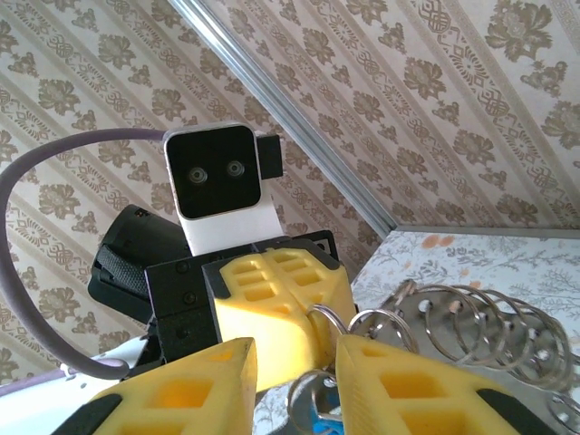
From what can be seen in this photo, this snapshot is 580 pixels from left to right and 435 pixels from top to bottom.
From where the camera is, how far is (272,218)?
0.619 ft

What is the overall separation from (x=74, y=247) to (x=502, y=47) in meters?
0.754

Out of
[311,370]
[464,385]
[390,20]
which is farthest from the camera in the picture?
[390,20]

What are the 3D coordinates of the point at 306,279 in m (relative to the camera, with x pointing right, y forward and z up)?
(0.005, 0.134, -0.023)

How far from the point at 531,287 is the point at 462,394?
520 millimetres

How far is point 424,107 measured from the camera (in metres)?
0.549

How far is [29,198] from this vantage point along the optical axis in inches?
25.34

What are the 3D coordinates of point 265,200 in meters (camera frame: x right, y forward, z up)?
(-0.014, 0.186, 0.009)

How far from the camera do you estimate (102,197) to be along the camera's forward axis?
0.690 m

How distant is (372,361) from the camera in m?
0.074

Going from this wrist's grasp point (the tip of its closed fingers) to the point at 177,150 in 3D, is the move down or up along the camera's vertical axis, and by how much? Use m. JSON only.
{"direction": "up", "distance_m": 0.066}

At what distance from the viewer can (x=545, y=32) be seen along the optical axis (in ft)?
1.186

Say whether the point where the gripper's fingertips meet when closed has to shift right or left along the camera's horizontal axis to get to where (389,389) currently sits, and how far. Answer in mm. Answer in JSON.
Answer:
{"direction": "right", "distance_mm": 18}

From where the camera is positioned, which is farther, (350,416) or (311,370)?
(311,370)

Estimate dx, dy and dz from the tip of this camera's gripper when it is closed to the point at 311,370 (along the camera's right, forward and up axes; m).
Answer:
(0.004, 0.008, -0.008)

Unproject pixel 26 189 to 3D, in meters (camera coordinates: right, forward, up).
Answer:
(-0.488, 0.642, 0.050)

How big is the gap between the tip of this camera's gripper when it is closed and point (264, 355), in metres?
0.021

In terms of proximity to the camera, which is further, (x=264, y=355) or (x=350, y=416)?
(x=264, y=355)

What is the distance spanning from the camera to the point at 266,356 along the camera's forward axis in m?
0.109

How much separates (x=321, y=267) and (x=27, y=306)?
124 millimetres

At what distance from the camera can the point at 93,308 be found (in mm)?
685

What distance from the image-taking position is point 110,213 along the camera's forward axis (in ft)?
2.280

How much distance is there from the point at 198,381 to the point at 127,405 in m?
0.014

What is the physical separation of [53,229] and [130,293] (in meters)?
0.536

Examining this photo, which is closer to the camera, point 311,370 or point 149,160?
point 311,370

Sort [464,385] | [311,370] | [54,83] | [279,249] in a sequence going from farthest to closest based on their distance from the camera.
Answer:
[54,83] → [279,249] → [311,370] → [464,385]

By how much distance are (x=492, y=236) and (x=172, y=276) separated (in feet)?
1.990
